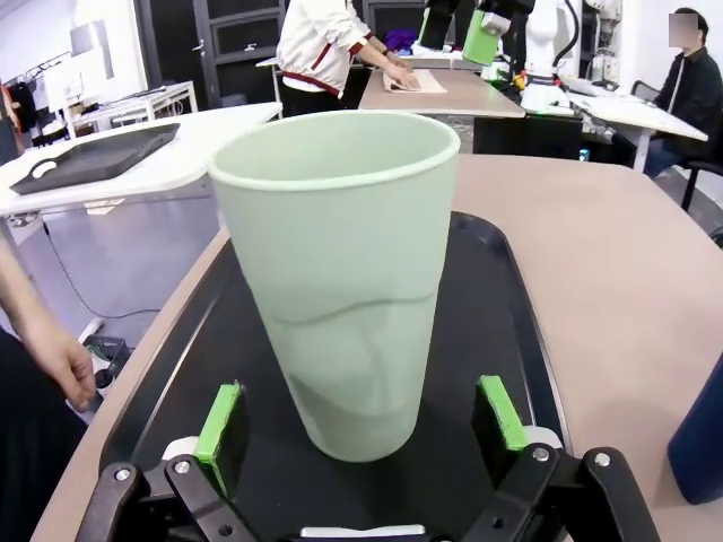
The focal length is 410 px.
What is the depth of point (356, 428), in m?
0.181
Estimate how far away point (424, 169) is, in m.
0.108
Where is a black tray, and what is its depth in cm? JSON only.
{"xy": [104, 158], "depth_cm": 72.0}
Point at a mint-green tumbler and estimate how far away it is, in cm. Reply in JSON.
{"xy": [334, 200], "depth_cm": 10.3}
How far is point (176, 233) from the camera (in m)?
2.447
